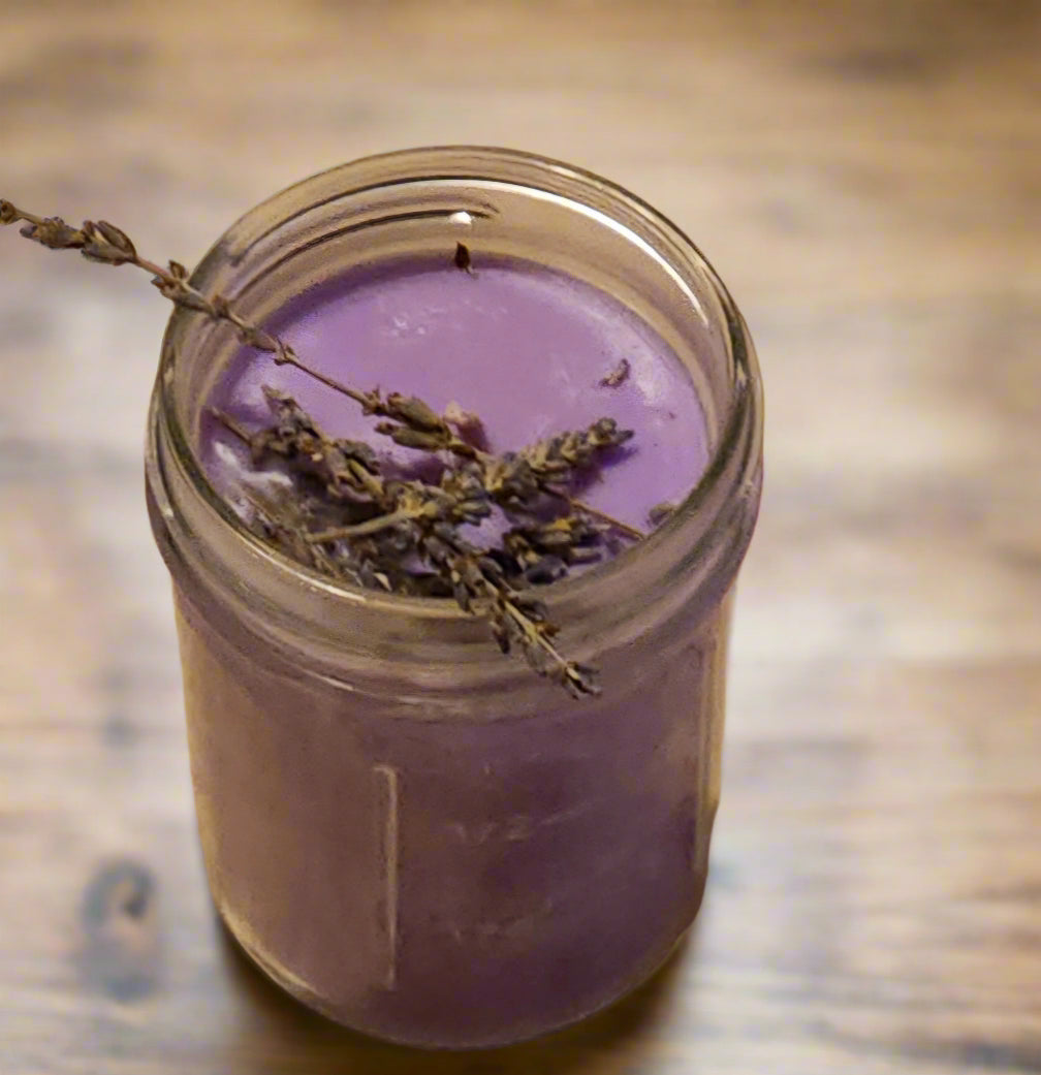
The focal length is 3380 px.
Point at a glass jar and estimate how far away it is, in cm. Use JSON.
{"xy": [411, 702], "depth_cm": 37.7}
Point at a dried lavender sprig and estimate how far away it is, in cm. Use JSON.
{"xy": [435, 544], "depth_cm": 37.1}
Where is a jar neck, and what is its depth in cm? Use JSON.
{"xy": [421, 229], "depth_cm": 41.9}
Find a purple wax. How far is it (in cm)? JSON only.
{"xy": [460, 783], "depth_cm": 38.7}
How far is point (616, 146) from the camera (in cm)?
52.8
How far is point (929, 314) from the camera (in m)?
0.51
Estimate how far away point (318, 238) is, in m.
0.41
